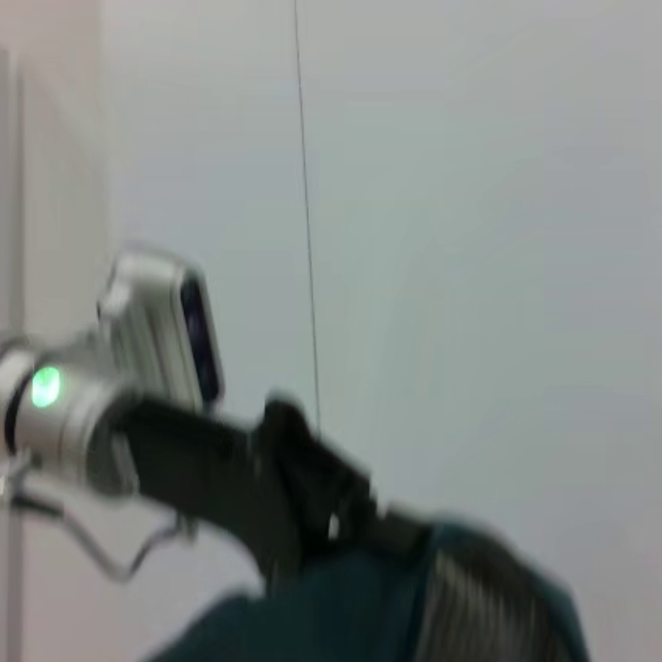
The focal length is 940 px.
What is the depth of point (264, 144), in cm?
79.8
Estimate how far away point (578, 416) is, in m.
0.528
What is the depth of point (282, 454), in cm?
35.6
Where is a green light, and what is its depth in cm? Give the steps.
Position in the image: (49, 377)
Endpoints: (45, 368), (45, 407)
Size in pixels = 407 − 368 = 39 px
Real size ≈ 1.7 cm
Distance from the camera = focal length × real size / size in pixels = 940 × 1.7 / 39 = 41.0 cm
